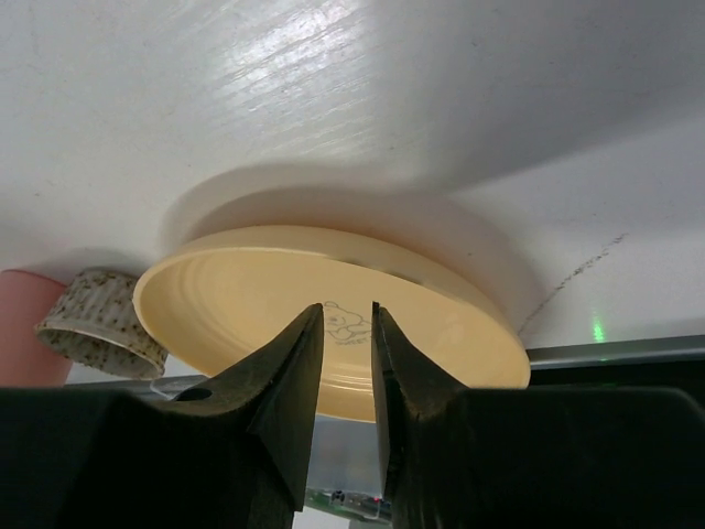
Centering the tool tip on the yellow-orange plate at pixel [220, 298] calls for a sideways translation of 0.074 metres left.
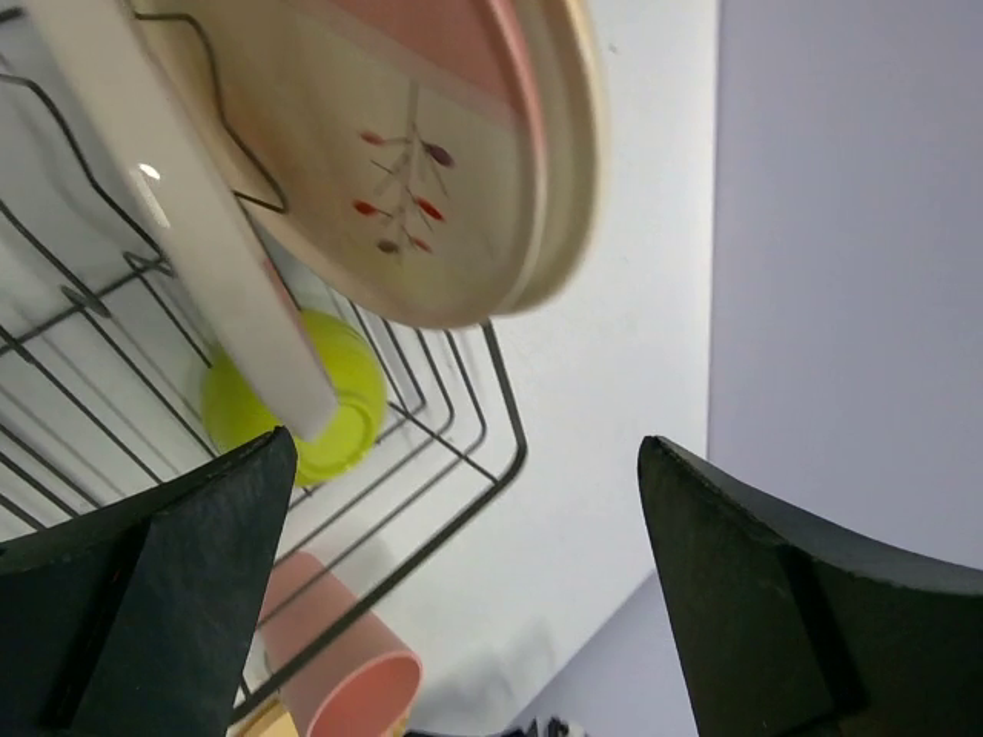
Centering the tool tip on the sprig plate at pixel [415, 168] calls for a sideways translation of 0.023 metres left.
